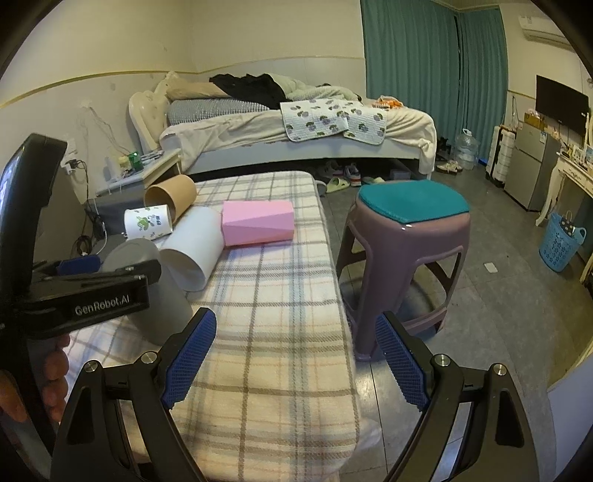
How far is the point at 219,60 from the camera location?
6.493 feet

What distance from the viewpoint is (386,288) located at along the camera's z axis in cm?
50.6

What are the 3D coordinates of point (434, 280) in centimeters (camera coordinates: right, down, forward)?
(61.0, 14.1, 87.1)

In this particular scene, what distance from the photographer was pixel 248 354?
0.655 ft

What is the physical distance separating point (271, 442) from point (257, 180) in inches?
20.14

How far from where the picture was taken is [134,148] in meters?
1.218

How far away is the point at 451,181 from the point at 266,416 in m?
2.302

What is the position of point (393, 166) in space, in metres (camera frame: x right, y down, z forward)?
(0.850, -0.717, 1.775)

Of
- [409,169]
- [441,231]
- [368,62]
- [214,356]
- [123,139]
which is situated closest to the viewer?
[214,356]

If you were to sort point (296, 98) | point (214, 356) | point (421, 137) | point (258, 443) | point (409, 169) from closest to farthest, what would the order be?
point (258, 443) → point (214, 356) → point (421, 137) → point (296, 98) → point (409, 169)

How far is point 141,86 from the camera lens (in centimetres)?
111.0

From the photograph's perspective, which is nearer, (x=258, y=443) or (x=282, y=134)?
(x=258, y=443)

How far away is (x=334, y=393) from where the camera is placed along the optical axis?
164 millimetres

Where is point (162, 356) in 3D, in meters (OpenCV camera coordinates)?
(-0.052, 0.042, 0.071)

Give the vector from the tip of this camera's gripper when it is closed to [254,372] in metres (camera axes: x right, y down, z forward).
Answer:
(-0.038, 0.075, 0.055)

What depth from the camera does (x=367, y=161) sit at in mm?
1730

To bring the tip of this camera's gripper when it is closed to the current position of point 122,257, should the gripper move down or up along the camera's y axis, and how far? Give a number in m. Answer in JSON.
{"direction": "up", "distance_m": 0.028}

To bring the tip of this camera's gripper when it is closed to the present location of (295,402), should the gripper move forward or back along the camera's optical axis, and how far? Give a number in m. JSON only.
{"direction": "forward", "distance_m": 0.031}

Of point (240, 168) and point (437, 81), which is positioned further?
point (437, 81)

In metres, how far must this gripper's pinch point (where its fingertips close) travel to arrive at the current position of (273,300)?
0.126

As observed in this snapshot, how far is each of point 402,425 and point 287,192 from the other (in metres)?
0.715

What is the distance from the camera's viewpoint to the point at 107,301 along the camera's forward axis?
3.71 inches

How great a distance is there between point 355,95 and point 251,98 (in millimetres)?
847

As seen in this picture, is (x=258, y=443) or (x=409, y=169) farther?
(x=409, y=169)

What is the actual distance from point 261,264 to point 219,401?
179mm

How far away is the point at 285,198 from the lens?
1.448ft

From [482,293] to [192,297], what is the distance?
3.694 ft
